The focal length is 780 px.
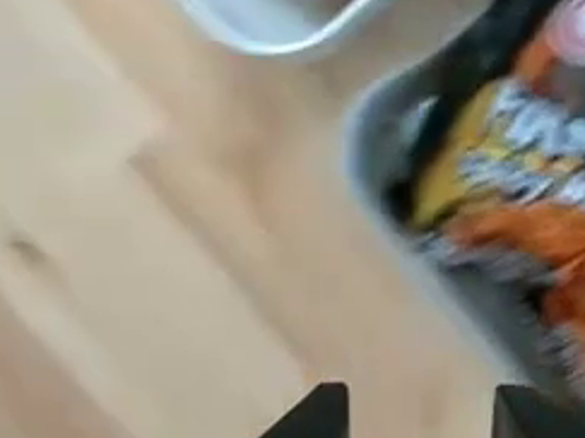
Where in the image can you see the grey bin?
(403, 138)

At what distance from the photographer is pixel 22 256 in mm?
305

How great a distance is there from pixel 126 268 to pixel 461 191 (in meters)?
0.141

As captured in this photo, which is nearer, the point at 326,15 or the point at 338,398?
the point at 338,398

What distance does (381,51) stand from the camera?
0.287 meters

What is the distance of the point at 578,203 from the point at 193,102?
0.151 m

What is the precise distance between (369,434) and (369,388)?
0.018 m

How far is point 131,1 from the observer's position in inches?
11.70

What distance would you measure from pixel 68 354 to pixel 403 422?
13.1 cm

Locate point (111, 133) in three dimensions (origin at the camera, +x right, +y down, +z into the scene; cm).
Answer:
(-6.6, -3.1, 29.9)

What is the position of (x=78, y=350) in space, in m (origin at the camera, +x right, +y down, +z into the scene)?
(-0.082, 0.051, 0.303)

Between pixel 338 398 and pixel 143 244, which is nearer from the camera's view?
pixel 338 398

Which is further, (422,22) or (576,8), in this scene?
(422,22)

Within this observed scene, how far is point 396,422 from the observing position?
28.9 centimetres

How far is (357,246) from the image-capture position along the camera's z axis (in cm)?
28.9

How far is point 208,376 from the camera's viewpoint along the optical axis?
0.977 ft

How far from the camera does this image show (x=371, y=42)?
287 mm

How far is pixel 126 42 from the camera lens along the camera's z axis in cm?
29.8
